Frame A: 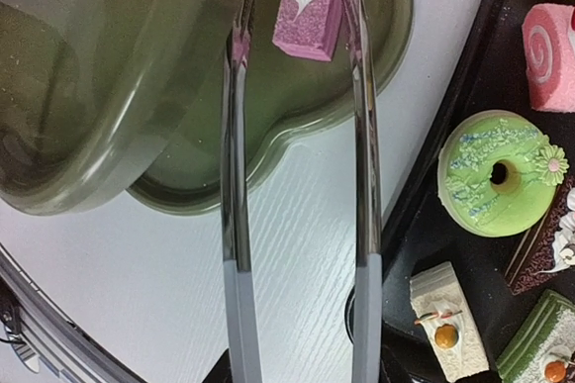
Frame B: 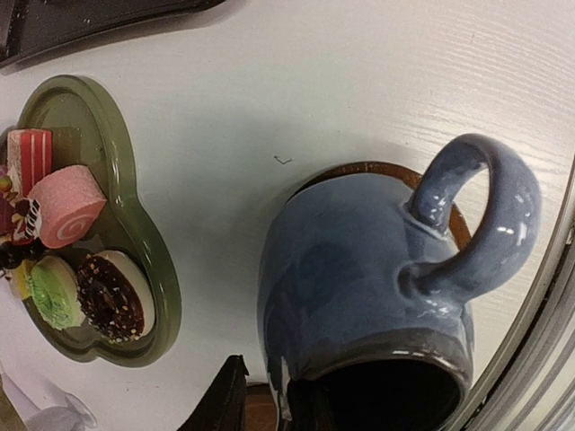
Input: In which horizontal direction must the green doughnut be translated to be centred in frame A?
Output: Left
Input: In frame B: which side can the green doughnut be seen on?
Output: Left
